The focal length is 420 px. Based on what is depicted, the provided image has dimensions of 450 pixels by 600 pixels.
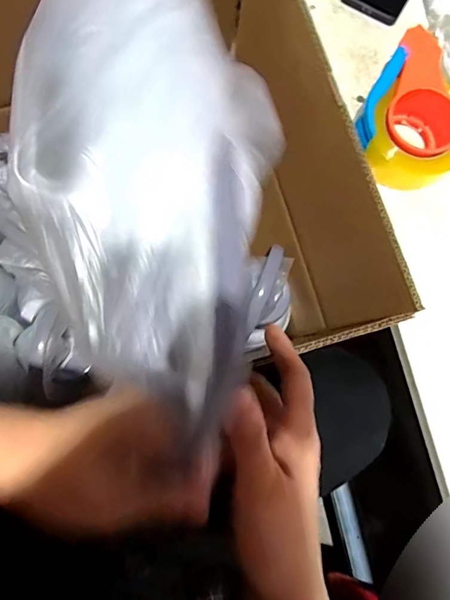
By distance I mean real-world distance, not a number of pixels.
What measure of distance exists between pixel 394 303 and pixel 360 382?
0.317ft

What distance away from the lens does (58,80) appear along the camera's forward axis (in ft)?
0.950

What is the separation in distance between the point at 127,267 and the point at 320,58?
1.074ft

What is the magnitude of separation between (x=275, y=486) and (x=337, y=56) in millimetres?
508

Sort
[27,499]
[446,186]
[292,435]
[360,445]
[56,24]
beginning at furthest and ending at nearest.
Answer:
[446,186] → [360,445] → [56,24] → [292,435] → [27,499]

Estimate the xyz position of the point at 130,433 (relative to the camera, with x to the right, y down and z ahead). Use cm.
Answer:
(-5.3, 7.3, 23.5)

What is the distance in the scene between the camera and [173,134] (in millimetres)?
277

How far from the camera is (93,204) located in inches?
10.30

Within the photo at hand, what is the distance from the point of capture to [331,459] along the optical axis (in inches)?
17.14

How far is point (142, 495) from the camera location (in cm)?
23.9

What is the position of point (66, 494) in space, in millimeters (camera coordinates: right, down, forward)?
(-89, 108, 238)

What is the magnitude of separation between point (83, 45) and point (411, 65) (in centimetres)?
35.2

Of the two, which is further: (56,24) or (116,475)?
(56,24)

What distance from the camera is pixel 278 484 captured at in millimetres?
246

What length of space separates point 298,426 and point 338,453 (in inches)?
7.46

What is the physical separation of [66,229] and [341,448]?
33.9 centimetres

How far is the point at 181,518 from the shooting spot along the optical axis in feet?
0.797

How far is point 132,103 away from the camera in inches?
11.21

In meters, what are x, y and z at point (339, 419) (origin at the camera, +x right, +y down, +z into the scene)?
(0.115, 0.120, 0.443)

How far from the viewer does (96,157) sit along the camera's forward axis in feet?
0.892

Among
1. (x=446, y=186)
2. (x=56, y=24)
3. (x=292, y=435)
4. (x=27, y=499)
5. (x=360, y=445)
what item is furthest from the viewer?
(x=446, y=186)

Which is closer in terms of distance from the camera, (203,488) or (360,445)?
(203,488)

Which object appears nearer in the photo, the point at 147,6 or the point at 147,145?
the point at 147,145
